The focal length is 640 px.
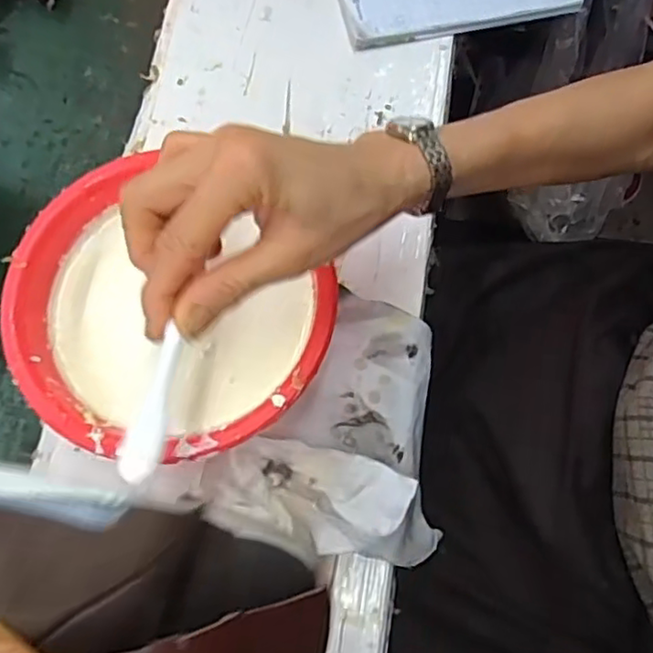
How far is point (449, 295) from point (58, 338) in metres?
0.282

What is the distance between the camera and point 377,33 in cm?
50.9

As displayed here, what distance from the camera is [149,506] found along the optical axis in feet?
0.931

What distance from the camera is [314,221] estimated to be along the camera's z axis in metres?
0.296

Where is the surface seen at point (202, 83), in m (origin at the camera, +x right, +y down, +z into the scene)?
(-0.096, -0.197, 0.515)

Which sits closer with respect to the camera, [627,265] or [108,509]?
[108,509]

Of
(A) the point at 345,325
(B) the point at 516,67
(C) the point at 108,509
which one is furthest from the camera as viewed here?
(B) the point at 516,67

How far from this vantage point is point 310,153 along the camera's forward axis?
295 mm

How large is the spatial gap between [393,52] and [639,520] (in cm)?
39.6

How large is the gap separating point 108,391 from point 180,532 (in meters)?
0.153

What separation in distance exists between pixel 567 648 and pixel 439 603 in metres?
0.094

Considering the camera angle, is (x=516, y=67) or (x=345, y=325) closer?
(x=345, y=325)

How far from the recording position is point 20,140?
21.78 inches

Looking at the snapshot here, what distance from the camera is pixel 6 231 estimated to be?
0.538 meters

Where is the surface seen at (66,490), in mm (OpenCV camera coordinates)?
(-102, 65, 280)

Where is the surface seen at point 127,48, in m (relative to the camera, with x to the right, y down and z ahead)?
(-0.169, -0.244, 0.564)

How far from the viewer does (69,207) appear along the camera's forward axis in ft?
1.370

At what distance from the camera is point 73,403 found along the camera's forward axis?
1.320ft

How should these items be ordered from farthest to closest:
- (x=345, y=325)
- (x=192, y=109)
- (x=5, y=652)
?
(x=192, y=109) → (x=345, y=325) → (x=5, y=652)

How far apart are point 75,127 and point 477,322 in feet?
1.218

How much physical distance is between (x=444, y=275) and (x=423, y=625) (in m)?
0.268

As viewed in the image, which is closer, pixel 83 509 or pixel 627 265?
pixel 83 509

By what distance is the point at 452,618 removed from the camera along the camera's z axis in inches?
18.97
